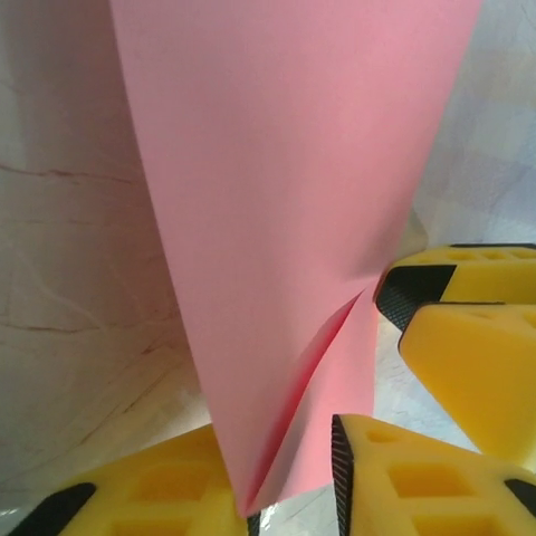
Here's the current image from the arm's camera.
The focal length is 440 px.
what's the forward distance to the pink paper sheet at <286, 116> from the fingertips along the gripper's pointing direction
Roughly 1.6 centimeters.
